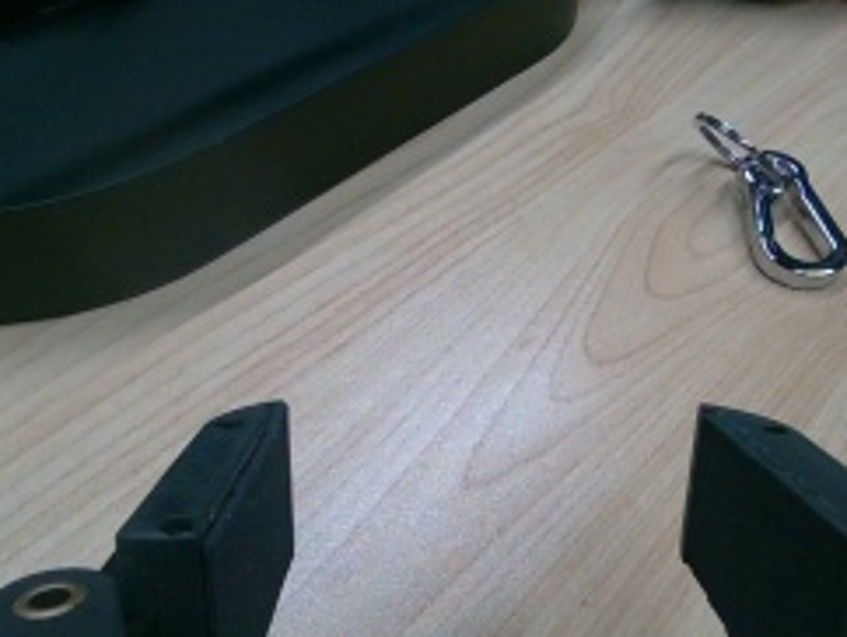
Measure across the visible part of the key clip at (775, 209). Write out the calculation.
Real span ~ 5.1 cm
Edges: (724, 122), (820, 285)
Span in pixels = sqrt((820 - 724)**2 + (285 - 122)**2) = 189 px
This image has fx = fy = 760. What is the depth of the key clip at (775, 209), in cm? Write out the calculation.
Depth = focal length * real span / span in pixels = 760 * 5.1 / 189 = 20.5 cm
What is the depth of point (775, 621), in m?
0.080
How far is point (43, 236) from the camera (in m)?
0.165
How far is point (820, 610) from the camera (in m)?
0.072
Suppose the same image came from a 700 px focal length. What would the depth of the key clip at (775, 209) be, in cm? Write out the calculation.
Depth = focal length * real span / span in pixels = 700 * 5.1 / 189 = 18.9 cm
